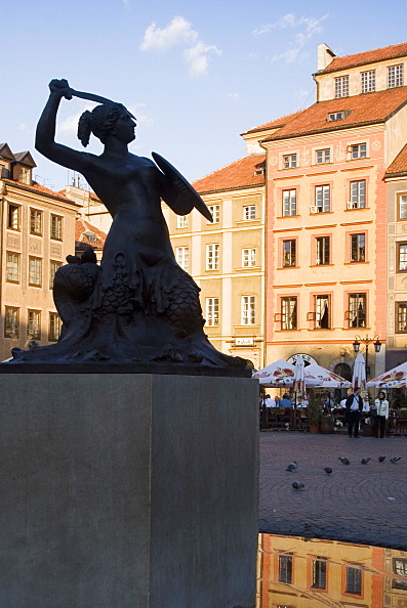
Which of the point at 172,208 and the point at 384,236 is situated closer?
the point at 172,208

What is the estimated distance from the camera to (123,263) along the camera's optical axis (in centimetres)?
451

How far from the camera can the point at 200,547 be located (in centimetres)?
398

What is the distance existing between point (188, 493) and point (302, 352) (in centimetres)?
4004

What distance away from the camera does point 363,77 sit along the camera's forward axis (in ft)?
157

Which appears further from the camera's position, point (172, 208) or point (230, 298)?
point (230, 298)

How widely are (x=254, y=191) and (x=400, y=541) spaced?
137 feet

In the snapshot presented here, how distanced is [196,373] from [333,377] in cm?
2797

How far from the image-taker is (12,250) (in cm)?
4418

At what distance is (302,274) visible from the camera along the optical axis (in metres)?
44.6

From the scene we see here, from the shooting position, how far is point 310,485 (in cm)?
1122

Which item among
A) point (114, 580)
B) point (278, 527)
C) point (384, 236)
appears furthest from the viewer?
point (384, 236)

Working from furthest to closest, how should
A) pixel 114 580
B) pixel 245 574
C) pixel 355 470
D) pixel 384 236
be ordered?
1. pixel 384 236
2. pixel 355 470
3. pixel 245 574
4. pixel 114 580

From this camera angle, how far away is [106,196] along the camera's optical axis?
4.82 metres

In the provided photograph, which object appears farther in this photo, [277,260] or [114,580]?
[277,260]

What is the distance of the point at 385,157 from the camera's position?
4268 centimetres

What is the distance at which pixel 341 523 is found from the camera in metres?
7.65

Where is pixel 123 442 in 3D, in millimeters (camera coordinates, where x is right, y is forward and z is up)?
(-381, 3681, -662)

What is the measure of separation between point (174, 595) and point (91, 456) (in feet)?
2.64

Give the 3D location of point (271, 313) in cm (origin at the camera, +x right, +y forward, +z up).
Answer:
(383, 4515, -59)

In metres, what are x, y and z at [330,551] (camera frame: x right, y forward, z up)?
(1.03, 6.26, -2.00)

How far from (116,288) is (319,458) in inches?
531

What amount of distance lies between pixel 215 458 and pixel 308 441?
64.3 ft
